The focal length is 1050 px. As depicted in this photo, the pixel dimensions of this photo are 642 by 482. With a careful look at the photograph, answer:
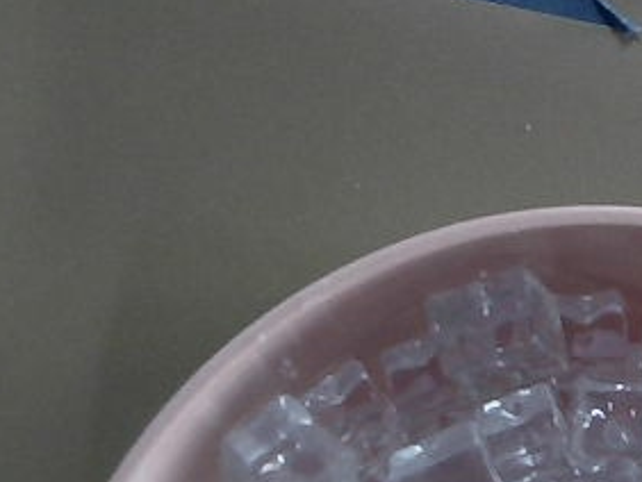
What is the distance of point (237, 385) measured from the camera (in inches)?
8.22

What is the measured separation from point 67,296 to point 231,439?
0.310 feet

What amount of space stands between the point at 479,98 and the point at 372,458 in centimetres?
10.9

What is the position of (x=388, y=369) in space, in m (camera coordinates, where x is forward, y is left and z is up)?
(0.241, -0.015, -0.029)

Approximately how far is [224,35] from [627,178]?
12.0 cm

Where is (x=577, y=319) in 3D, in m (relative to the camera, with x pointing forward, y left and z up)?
(0.234, -0.058, -0.018)

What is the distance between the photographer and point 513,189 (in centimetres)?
29.1

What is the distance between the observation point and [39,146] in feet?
0.999

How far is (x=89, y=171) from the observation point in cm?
30.3

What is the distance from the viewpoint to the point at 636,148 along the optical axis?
0.287m

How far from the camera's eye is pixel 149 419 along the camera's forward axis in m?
0.299

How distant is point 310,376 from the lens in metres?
0.236

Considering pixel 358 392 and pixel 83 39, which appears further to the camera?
pixel 83 39

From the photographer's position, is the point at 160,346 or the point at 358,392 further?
the point at 160,346

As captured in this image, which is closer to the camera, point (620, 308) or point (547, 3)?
point (620, 308)

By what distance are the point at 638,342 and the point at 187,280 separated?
12.8 cm

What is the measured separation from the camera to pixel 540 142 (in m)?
0.290

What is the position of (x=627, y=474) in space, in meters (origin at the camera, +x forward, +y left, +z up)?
(0.224, -0.066, -0.051)

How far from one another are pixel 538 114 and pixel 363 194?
0.054 meters

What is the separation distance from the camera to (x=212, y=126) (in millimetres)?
300
